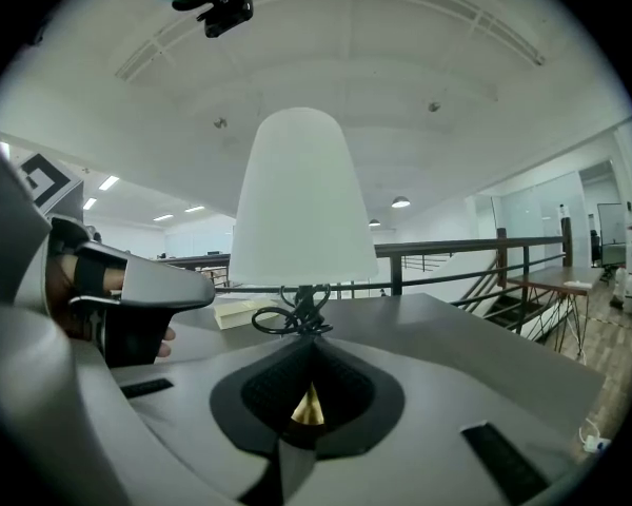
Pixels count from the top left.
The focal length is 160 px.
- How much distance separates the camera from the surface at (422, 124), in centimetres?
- 246.4 cm.
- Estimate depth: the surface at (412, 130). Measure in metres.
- 2.667 m.
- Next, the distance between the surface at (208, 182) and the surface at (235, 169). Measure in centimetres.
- 98.2 cm.
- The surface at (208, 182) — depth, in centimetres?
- 281.5 cm.
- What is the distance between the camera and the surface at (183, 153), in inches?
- 80.5 in.
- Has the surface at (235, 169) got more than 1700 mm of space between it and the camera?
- Yes.
